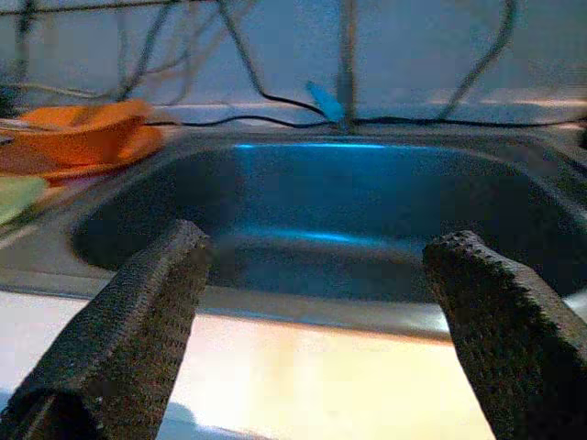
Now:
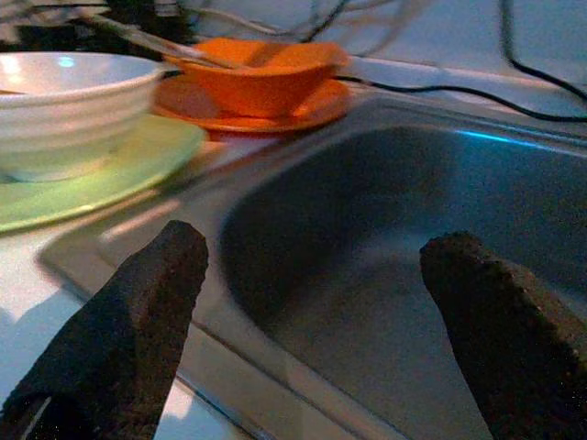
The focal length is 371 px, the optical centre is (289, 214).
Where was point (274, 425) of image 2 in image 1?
hidden
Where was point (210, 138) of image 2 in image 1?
[50, 185]
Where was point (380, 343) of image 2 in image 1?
hidden
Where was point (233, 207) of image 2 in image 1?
[77, 223]
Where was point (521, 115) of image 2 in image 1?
[288, 127]
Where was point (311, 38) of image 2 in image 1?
[124, 96]
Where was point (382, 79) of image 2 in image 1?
[189, 119]
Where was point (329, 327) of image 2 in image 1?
hidden
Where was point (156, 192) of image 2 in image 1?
[10, 226]
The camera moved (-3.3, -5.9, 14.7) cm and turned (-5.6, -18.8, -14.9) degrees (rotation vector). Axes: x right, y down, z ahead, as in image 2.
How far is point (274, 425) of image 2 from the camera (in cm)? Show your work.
Same point in image 1: hidden, so can't triangulate
Estimated depth ≈ 11.7 cm
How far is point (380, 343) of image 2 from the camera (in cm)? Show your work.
Same point in image 1: hidden, so can't triangulate
Estimated depth ≈ 34.8 cm
